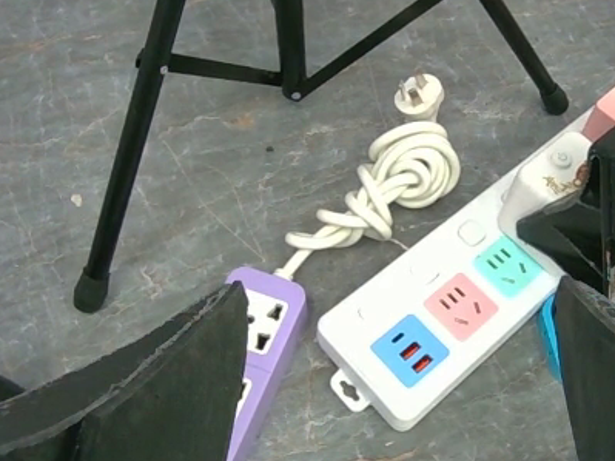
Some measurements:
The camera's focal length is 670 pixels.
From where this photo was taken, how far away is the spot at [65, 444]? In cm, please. It's about 7.4 cm away.
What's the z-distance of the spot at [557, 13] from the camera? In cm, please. It's about 56.3 cm away.
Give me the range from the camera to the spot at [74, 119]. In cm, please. Somewhere near 51.5 cm.
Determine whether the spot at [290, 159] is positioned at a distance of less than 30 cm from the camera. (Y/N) N
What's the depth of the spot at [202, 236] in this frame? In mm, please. About 458 mm from the camera.
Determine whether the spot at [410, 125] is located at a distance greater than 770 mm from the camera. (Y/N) N
